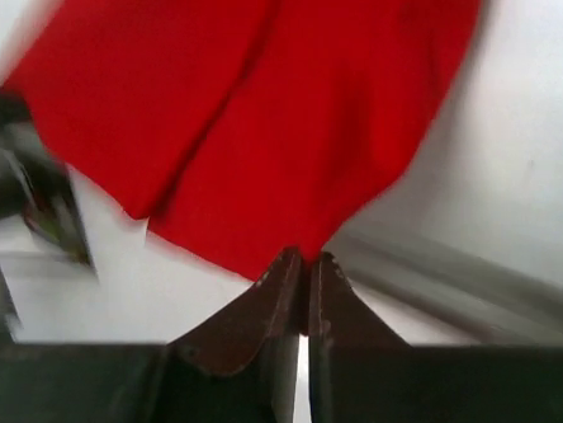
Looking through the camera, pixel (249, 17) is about 18.9 cm away.
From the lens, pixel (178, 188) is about 25.8 cm away.
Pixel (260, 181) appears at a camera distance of 21.4 cm.
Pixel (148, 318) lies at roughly 41.5 cm from the camera.
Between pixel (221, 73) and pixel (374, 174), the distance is 8.1 cm.
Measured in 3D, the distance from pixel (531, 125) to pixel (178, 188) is 17.2 cm.
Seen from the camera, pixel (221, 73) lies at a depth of 21.0 cm.
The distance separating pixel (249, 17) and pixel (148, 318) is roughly 29.3 cm.
